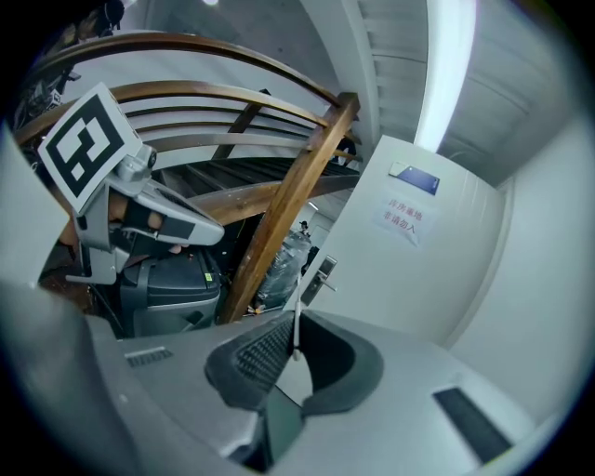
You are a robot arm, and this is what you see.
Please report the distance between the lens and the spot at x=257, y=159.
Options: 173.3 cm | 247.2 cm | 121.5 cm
173.3 cm
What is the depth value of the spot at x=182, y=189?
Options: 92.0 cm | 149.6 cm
92.0 cm
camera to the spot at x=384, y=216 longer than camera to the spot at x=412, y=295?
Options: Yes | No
Yes
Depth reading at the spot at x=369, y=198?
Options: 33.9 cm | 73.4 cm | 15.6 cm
73.4 cm
